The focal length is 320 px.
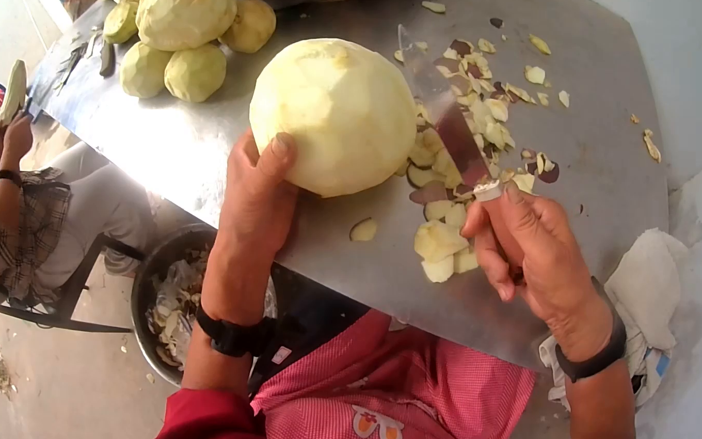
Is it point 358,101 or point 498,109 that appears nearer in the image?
point 358,101

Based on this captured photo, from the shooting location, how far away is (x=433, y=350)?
47.0 centimetres

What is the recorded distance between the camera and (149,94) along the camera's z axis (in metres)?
0.37

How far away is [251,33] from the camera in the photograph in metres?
0.37

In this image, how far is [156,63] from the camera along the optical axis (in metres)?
0.34

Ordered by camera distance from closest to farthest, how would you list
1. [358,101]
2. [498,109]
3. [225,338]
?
[358,101], [225,338], [498,109]

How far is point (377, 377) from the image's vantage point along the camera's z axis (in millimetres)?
409

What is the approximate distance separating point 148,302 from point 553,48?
1356 mm

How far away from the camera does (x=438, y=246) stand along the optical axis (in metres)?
0.28

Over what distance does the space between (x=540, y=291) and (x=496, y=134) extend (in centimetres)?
19.5

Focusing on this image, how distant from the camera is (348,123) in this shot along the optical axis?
0.629ft

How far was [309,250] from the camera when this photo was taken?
29.4 cm

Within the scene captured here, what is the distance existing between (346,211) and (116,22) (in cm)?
63.5

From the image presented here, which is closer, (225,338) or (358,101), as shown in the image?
(358,101)

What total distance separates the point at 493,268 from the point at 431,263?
7.2cm

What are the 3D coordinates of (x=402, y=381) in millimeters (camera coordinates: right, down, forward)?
(79, 246, 432)

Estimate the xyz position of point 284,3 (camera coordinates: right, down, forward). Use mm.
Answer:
(-105, -340, 411)

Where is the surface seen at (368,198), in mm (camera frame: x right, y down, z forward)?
(17, -20, 310)

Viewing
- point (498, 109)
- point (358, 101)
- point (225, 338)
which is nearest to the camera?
point (358, 101)

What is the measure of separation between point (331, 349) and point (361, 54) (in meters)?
0.34

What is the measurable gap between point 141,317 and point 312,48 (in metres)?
1.13

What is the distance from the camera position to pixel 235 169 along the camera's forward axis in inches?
9.77
